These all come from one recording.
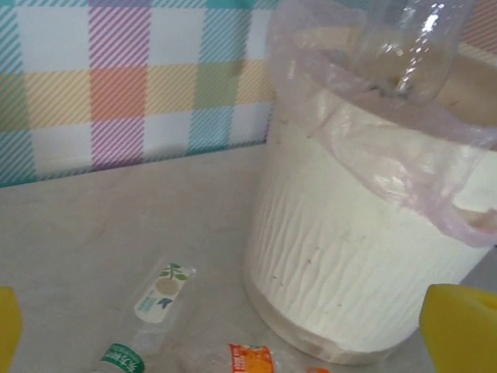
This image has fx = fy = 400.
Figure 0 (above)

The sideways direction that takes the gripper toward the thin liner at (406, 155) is right.
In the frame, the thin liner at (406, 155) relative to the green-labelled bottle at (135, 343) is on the right.
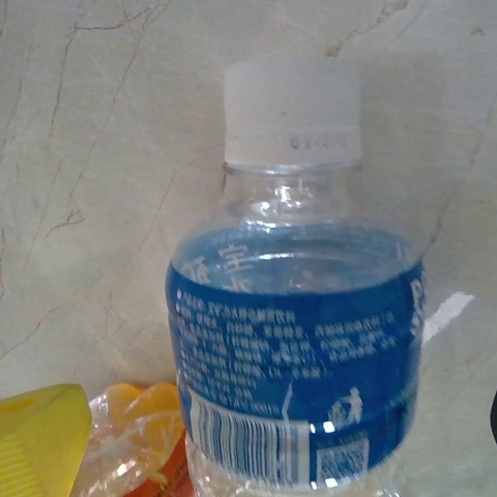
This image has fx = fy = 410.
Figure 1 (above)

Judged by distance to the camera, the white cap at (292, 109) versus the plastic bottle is farther.
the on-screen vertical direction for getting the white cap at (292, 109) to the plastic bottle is down
